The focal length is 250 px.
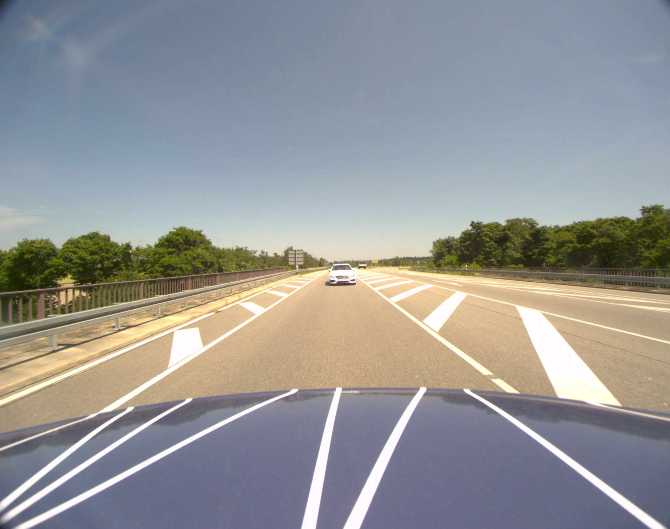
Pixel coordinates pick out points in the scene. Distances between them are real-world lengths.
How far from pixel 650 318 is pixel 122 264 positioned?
5184 cm

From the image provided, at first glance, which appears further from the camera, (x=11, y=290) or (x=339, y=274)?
(x=11, y=290)

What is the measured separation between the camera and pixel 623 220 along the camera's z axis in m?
36.3

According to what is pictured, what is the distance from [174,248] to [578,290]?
140ft

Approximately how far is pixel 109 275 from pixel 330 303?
45543 mm

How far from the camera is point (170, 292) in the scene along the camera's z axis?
9259mm

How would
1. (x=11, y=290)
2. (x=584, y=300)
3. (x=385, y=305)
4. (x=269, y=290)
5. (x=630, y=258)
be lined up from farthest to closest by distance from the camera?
(x=11, y=290) → (x=630, y=258) → (x=269, y=290) → (x=584, y=300) → (x=385, y=305)

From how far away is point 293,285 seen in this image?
61.1 ft

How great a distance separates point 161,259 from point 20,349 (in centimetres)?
4045

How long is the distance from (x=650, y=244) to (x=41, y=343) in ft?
176

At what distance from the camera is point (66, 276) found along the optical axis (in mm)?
39219

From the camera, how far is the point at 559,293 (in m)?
12.1

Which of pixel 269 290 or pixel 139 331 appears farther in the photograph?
pixel 269 290

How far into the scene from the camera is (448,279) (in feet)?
70.4

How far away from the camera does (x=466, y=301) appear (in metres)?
9.70

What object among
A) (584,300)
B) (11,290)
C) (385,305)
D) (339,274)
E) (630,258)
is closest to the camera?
(385,305)

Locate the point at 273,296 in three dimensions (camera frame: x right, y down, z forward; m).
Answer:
(-3.17, 1.66, 13.06)

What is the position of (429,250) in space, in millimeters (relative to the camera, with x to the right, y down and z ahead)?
(28932, -4309, 75522)

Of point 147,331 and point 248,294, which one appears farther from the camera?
point 248,294

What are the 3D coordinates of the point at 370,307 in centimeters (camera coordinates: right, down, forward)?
(130, 156, 903)

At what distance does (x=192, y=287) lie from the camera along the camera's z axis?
10746 mm

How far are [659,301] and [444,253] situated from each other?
4679 cm

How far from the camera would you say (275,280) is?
22.6 meters
